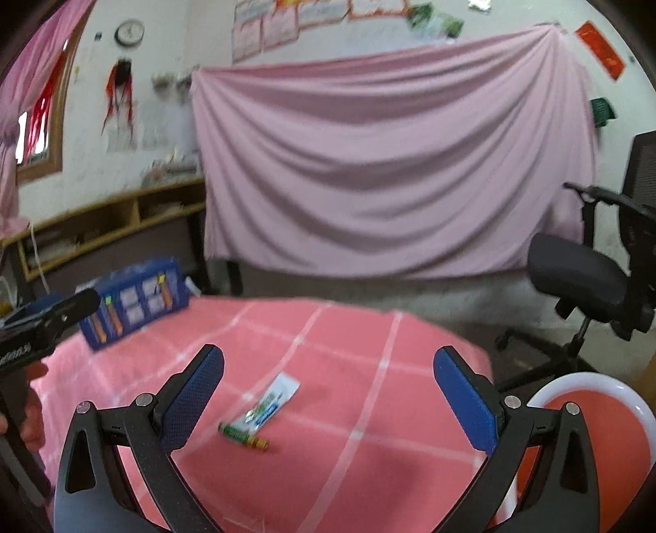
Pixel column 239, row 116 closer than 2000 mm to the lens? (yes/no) yes
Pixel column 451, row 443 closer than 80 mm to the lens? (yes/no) no
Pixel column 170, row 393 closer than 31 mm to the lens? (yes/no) no
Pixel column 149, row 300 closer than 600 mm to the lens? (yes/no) yes
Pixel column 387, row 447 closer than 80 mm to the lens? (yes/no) no
